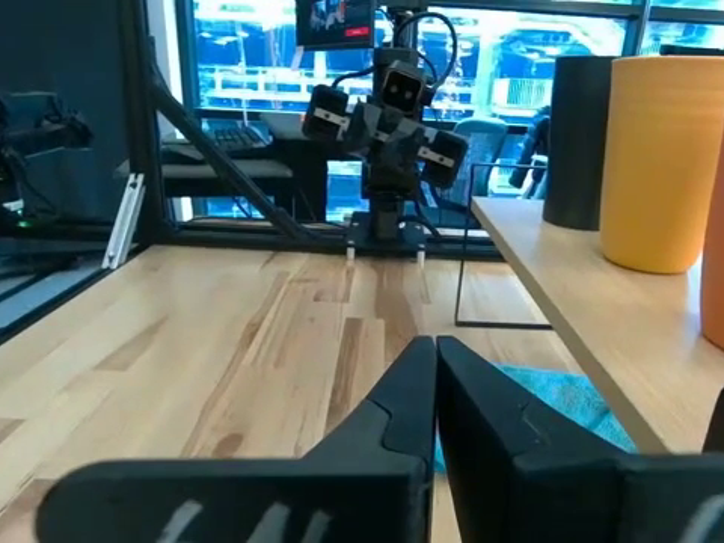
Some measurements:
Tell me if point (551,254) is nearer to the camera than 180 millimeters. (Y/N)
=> N
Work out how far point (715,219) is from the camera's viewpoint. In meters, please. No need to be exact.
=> around 0.20 meters
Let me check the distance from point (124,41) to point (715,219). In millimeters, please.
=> around 746 millimeters
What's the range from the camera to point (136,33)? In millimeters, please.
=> around 686 millimeters
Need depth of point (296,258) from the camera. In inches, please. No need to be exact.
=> around 30 inches
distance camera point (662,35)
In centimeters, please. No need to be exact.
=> around 372 centimeters
